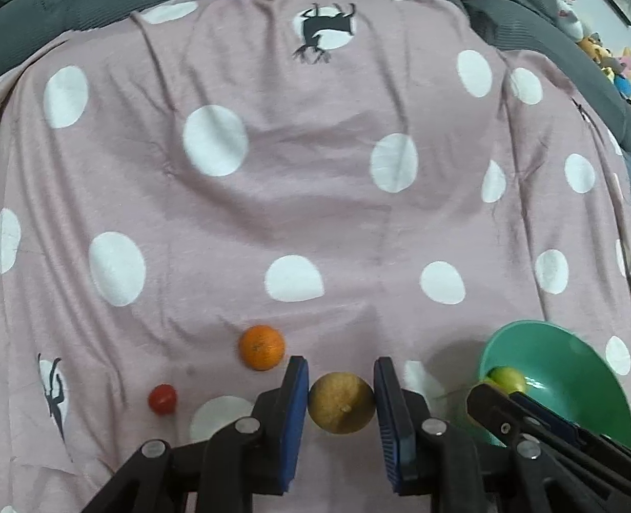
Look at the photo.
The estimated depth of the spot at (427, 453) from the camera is 0.07 meters.
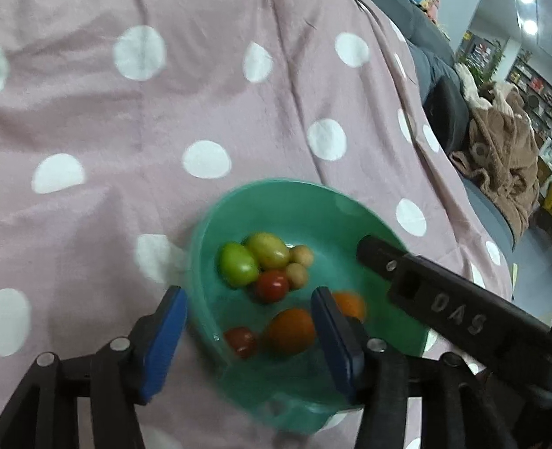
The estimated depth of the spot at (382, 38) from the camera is 0.44 meters.
